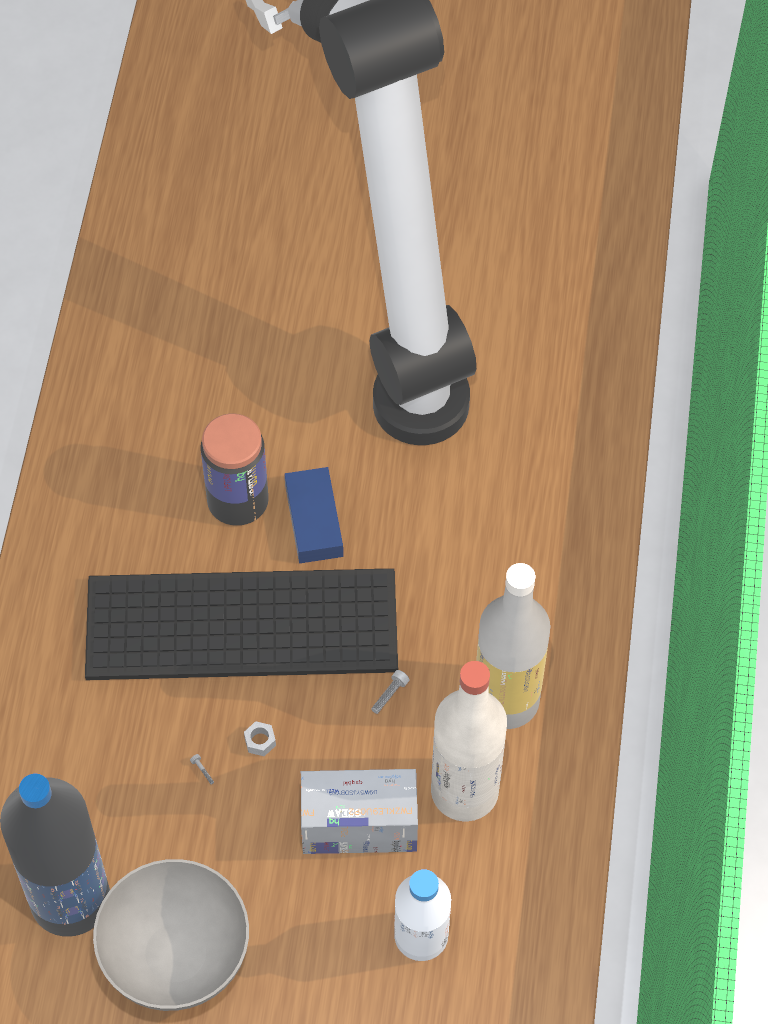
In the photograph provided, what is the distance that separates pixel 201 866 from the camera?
2508mm

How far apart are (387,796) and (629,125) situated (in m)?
1.034

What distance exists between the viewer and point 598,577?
2.758 meters

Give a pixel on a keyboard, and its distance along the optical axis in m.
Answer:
(241, 624), 2.711 m

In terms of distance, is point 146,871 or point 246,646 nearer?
point 146,871

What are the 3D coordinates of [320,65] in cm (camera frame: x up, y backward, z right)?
(59.6, -313.4, -8.5)

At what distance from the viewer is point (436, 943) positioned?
249.1 centimetres

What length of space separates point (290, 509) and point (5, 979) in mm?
638

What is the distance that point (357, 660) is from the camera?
8.821 ft

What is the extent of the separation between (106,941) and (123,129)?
1123 millimetres

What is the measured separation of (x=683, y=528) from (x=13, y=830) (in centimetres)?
154.6

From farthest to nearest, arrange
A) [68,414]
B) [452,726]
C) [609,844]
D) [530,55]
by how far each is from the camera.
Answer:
[530,55]
[68,414]
[609,844]
[452,726]

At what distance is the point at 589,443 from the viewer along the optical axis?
112.12 inches

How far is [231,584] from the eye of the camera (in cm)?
273.3

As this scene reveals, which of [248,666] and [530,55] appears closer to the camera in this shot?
[248,666]

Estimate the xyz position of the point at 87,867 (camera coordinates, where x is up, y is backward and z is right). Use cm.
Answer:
(-36.6, -241.5, -30.5)

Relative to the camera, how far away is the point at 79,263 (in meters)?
2.975

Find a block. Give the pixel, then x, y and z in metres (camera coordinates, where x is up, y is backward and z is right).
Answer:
(313,515), at (-0.004, -2.764, -0.083)

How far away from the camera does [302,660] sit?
2685 millimetres
